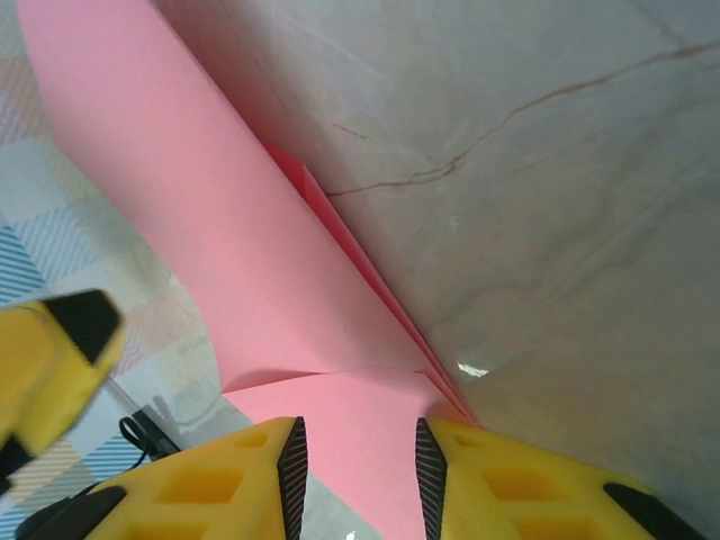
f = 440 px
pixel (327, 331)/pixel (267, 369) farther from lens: pixel (267, 369)
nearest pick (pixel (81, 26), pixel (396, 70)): pixel (396, 70)
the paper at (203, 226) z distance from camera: 12.2 cm
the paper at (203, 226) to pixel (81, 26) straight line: 6.0 cm
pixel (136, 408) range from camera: 49.0 cm
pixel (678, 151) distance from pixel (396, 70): 3.4 cm
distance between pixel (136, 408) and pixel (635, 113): 55.0 cm
